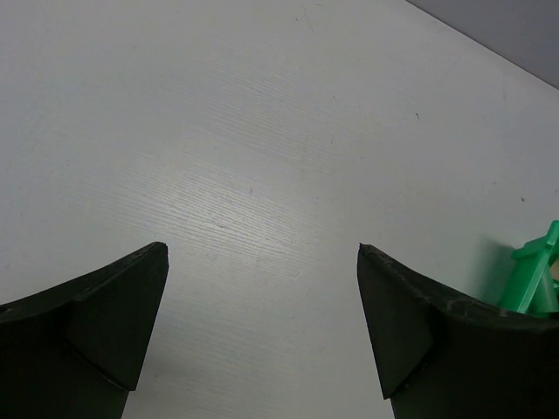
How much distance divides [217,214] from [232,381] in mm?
169

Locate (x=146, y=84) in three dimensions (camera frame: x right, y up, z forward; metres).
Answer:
(-0.135, 0.137, 0.363)

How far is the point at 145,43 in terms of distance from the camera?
1.214ft

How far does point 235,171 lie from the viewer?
14.81 inches

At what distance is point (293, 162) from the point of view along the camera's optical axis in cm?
39.9

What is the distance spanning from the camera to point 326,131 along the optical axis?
1.371 ft

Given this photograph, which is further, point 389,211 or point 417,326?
point 389,211

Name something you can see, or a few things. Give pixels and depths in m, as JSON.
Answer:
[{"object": "green bin", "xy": [533, 275], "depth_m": 0.380}]

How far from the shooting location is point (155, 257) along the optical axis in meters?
0.136

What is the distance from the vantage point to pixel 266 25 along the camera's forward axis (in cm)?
41.7

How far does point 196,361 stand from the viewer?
1.094 ft

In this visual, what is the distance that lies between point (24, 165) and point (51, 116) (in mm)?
54

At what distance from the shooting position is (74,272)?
1.035 ft

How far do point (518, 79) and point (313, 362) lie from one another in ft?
1.746

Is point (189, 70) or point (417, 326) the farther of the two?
point (189, 70)

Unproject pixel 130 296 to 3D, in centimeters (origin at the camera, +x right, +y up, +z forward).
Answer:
(-4.7, -2.7, 11.2)

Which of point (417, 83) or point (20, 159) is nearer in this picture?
point (20, 159)

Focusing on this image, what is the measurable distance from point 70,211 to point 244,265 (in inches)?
6.97
